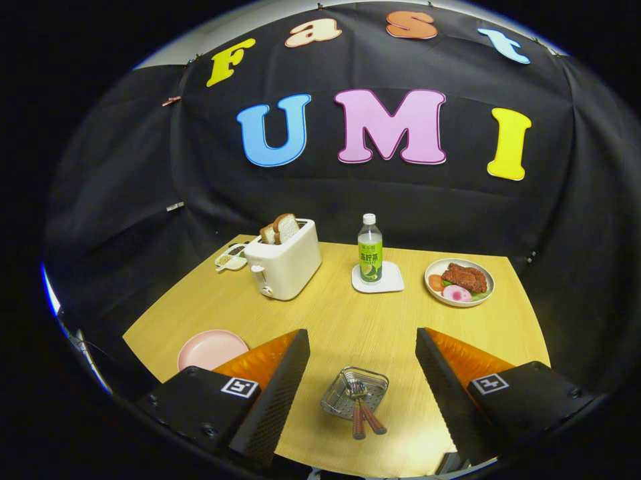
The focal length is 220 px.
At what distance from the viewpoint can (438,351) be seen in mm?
94

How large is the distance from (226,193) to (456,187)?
959 millimetres

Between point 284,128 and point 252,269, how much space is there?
0.569m

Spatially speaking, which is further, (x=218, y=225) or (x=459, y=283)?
(x=218, y=225)

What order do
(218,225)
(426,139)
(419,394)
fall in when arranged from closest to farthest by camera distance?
1. (419,394)
2. (426,139)
3. (218,225)

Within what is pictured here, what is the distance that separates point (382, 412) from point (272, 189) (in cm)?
88.3

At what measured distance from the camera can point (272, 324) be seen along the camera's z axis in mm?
489

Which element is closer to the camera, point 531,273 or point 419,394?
point 419,394

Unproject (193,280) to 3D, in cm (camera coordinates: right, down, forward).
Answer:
(-48.9, 16.3, 71.9)

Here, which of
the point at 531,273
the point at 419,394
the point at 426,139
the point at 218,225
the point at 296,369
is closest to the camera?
the point at 296,369

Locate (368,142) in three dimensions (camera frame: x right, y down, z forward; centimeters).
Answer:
(13.9, -36.1, 62.3)

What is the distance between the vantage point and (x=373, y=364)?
340mm

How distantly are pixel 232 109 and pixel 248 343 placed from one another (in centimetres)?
96.5

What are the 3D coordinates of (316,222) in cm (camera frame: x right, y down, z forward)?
(-1.6, -8.0, 86.6)

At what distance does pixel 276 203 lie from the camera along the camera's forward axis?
888mm

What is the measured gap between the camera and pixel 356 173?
0.699 m

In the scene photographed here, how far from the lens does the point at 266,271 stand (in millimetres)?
515

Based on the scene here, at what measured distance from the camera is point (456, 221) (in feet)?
2.119

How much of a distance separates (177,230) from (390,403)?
1.238 m

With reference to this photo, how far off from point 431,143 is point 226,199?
0.907 metres

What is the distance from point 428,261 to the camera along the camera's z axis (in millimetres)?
630

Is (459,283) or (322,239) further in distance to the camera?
(322,239)

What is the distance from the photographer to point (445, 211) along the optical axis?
0.645m
